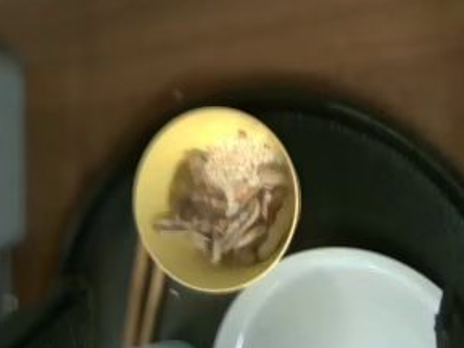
the bowl at [213, 123] width (real) = 122 mm
the bowl at [213, 123] / the plate at [324, 340] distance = 167 mm
the bowl at [213, 123] z-depth = 371 mm
the plate at [324, 340] range from camera = 354 mm
